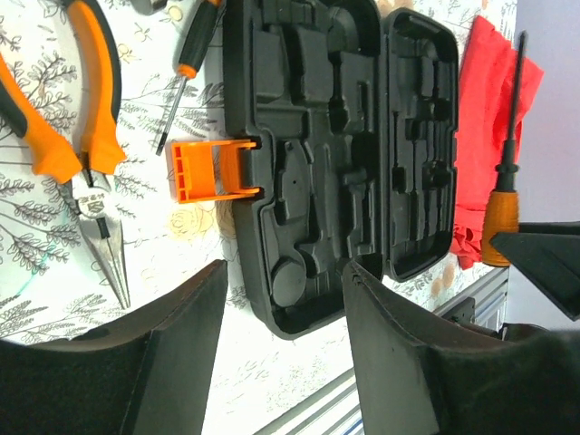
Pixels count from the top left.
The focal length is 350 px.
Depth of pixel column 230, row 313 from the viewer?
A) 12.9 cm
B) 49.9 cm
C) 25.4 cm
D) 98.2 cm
C) 25.4 cm
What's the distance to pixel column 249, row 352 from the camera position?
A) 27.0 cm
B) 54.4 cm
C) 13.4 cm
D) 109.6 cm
A) 27.0 cm
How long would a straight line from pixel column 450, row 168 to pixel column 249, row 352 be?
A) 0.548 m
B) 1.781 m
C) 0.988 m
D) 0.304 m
D) 0.304 m
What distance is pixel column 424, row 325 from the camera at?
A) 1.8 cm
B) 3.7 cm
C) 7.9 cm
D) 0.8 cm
C) 7.9 cm
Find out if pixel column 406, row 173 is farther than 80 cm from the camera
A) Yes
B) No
B) No
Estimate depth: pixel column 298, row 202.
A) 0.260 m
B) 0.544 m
A) 0.260 m
